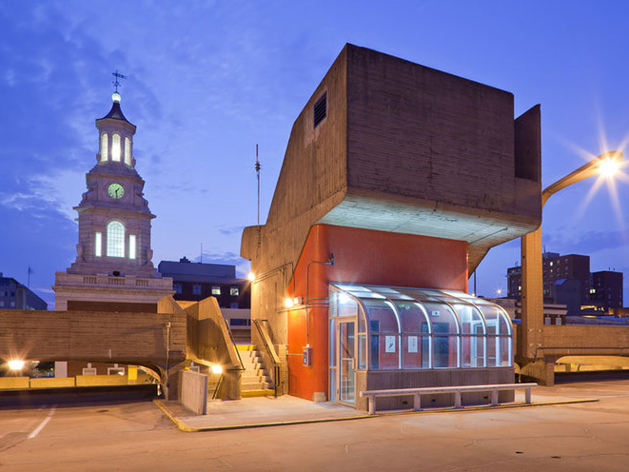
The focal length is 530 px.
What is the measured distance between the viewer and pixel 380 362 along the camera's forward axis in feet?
57.1

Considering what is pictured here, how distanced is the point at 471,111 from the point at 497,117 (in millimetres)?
1315

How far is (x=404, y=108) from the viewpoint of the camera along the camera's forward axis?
61.6 feet

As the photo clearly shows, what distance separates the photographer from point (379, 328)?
56.0 feet

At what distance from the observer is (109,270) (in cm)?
5017

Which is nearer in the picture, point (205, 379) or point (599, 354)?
point (205, 379)

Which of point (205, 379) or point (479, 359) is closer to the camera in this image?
point (205, 379)

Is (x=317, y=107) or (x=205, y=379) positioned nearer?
(x=205, y=379)

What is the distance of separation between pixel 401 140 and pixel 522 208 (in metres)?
6.22

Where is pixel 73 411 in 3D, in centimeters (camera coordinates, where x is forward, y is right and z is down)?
(1784, -799, 583)

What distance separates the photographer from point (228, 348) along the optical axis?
20.5m

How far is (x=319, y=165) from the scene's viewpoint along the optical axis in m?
19.9

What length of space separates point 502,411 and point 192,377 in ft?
32.6

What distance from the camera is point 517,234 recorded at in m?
22.2

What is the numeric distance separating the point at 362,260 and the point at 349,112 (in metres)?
5.71

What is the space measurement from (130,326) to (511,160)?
15779 mm

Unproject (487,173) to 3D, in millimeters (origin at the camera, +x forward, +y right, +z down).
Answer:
(20214, 6640, -2390)

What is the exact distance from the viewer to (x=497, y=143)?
20593mm

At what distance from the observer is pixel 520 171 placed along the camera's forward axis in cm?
2209

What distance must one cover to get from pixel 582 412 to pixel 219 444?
11754 mm

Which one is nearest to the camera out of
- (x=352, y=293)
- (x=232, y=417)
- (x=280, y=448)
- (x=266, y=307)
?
(x=280, y=448)

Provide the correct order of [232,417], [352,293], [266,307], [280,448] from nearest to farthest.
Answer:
[280,448]
[232,417]
[352,293]
[266,307]

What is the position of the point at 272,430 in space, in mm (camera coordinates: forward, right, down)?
(13583, -1064, 4962)
